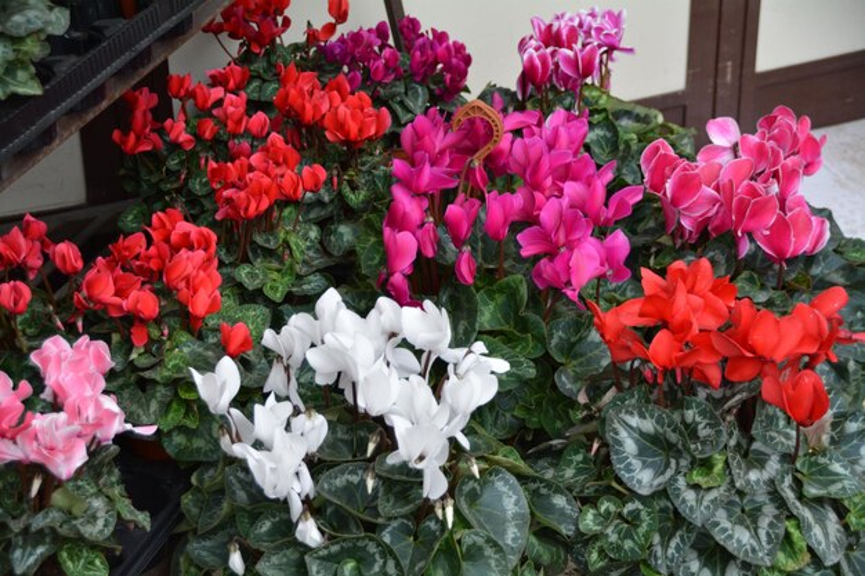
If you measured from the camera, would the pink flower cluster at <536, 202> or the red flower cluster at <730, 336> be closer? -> The red flower cluster
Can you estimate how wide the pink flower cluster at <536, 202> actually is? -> 0.23 metres
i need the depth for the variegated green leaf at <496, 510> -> 1.50 metres
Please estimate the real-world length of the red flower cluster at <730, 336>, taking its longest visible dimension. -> 0.21 metres
